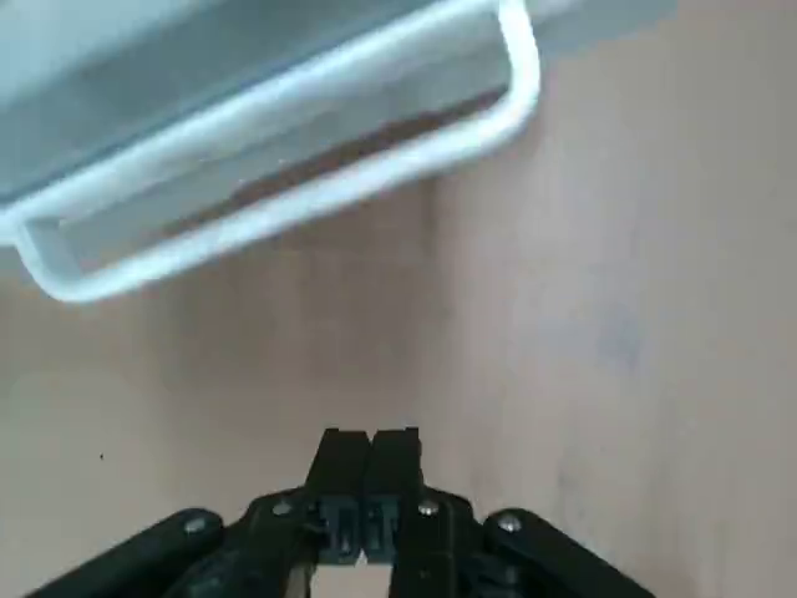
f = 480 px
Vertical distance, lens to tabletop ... 39.5 centimetres
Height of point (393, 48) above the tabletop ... 26.7 centimetres
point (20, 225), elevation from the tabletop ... 26.9 centimetres
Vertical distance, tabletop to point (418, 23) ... 27.0 centimetres
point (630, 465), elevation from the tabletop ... 0.0 centimetres
